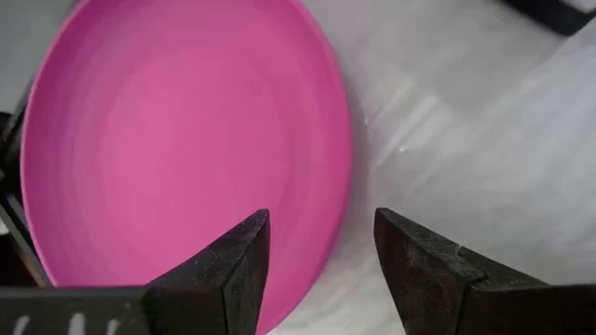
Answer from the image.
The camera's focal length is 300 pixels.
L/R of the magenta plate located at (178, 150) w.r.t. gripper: left
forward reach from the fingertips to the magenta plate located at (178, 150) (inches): 2.7
